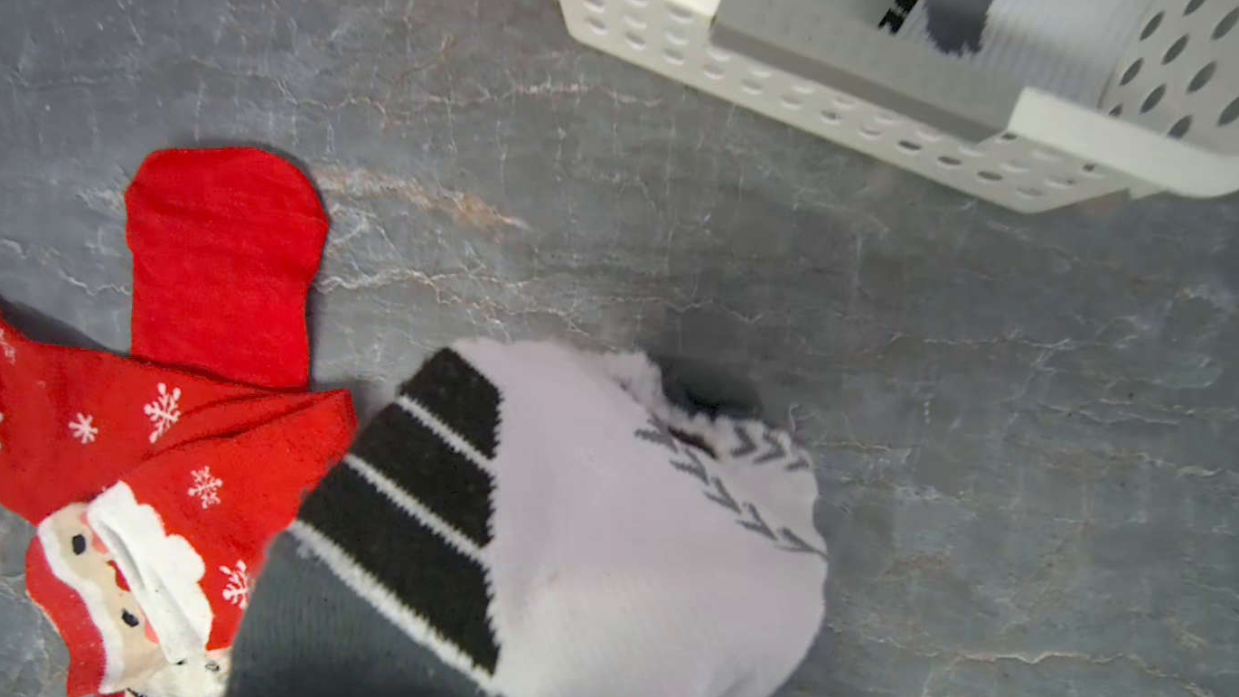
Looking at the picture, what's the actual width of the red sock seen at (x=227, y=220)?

Around 7.8 cm

